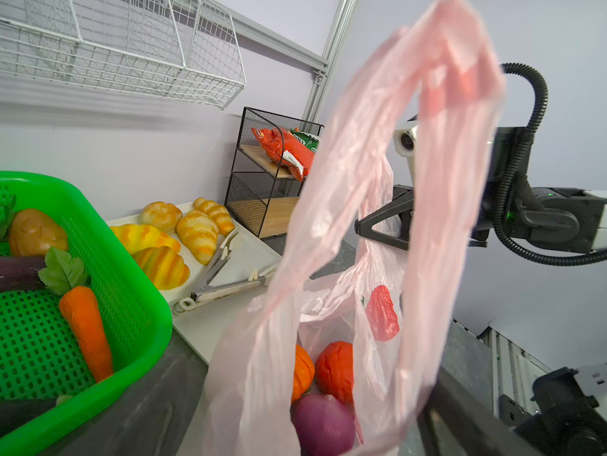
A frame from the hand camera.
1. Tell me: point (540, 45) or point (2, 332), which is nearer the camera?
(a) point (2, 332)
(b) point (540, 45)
(a)
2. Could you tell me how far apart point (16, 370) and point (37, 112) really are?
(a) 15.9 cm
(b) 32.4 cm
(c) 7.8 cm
(b)
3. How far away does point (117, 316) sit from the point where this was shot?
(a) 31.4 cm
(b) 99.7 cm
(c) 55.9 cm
(a)
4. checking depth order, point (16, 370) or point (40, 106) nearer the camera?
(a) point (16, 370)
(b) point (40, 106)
(a)
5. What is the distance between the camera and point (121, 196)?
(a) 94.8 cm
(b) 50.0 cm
(b)
